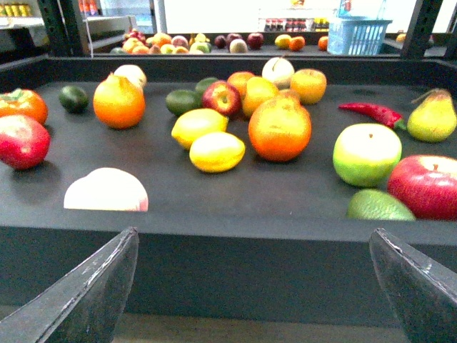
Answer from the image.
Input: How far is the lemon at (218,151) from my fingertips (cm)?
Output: 30.1 centimetres.
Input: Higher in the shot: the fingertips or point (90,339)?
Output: The fingertips.
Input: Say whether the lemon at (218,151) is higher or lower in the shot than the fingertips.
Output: Higher.
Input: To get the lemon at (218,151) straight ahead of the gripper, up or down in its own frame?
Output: Down.
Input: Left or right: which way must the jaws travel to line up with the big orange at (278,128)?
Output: Right.
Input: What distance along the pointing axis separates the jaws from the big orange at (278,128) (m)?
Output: 0.302 metres.
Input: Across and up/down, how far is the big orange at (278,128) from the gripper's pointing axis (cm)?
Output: 6.1 centimetres to the right, 7.4 centimetres down.
